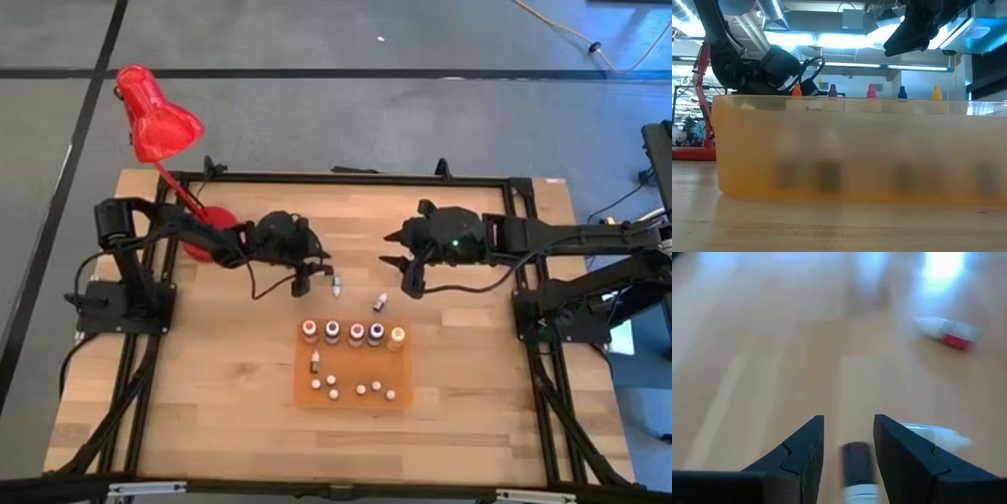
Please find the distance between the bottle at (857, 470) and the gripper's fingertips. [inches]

1.2in from the fingertips.

